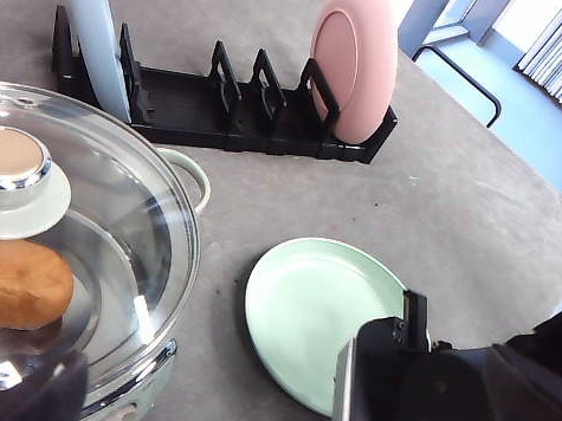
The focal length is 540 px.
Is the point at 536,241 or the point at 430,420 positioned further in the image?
the point at 536,241

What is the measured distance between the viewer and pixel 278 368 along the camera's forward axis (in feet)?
1.615

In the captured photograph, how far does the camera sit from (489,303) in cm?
66.7

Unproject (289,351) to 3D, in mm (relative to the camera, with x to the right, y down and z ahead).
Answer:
(8, 136, 511)

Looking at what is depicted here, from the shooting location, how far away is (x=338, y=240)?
639 millimetres

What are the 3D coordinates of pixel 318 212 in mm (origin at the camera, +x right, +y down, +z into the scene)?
(47, 2, 660)

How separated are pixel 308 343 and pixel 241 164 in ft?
0.804

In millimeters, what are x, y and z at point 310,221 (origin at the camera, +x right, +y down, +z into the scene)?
(36, 14, 643)

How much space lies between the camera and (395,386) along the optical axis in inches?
11.97

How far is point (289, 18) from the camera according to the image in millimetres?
969

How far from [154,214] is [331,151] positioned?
0.363 m

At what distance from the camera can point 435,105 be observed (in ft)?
3.166

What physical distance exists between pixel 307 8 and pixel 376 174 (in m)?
0.428

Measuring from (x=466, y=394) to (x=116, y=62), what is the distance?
435 mm

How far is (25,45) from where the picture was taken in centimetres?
65.6

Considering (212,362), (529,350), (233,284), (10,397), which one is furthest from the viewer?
(233,284)

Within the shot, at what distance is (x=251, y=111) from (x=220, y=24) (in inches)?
9.22

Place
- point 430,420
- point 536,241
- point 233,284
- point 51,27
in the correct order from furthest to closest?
point 536,241, point 51,27, point 233,284, point 430,420

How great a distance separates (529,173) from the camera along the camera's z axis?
3.047 feet

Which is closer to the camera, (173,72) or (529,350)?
(529,350)

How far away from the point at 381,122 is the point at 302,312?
306mm

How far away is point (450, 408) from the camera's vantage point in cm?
26.0
